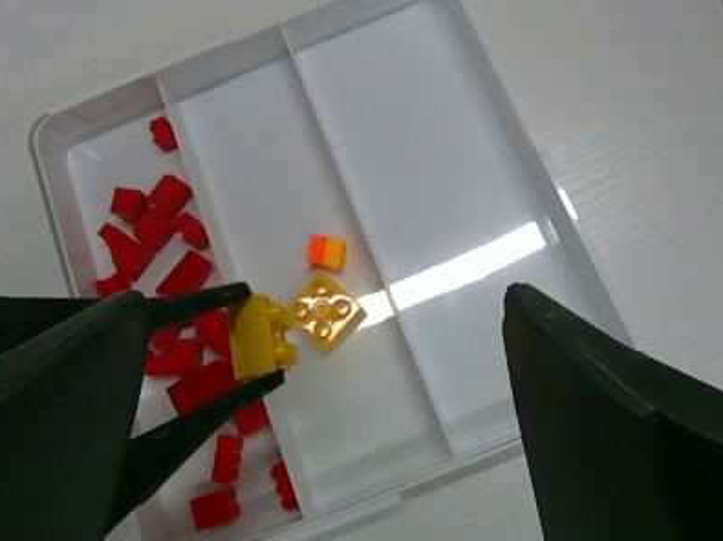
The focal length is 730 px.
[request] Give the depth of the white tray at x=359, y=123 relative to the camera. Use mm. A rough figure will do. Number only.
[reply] 438
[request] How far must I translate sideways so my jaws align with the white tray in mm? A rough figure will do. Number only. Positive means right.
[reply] 13
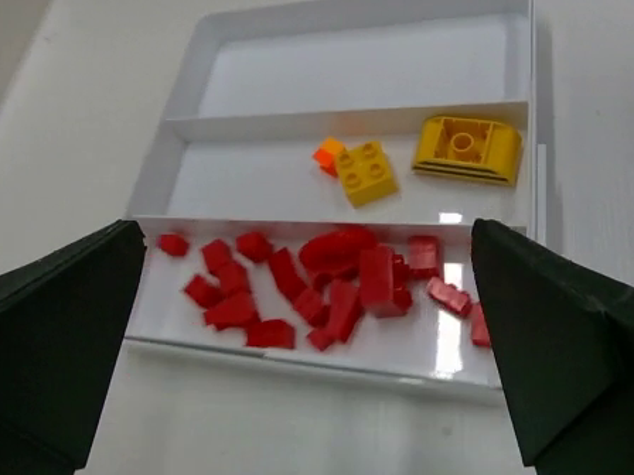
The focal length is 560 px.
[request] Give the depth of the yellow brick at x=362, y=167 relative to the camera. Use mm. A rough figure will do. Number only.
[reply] 353
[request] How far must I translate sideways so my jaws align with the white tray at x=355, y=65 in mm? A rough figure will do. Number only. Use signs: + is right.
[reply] 31
